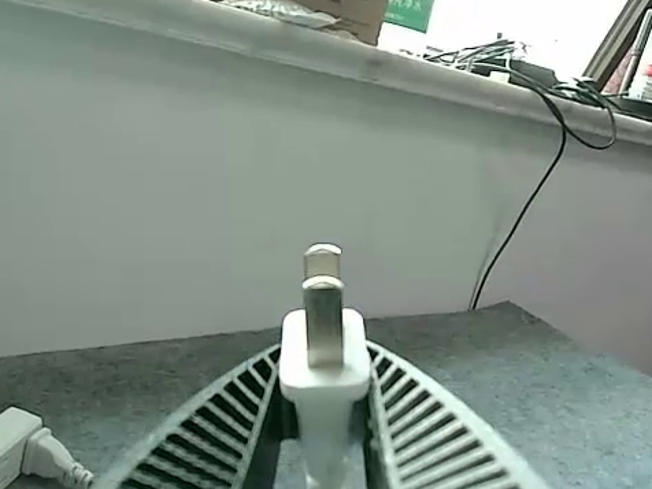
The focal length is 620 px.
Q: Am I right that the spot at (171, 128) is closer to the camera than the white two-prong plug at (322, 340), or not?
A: nope
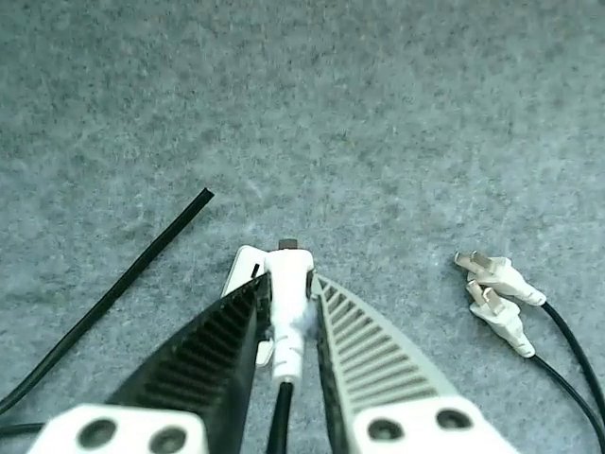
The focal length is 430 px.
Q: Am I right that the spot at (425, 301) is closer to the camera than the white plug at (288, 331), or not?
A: nope
